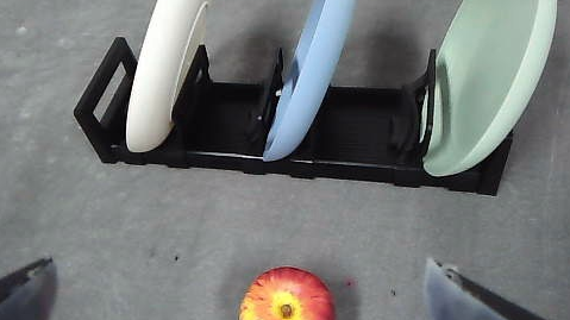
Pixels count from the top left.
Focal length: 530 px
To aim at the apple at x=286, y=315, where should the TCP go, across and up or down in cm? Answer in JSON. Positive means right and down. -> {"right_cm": 2.4, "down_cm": 16.4}
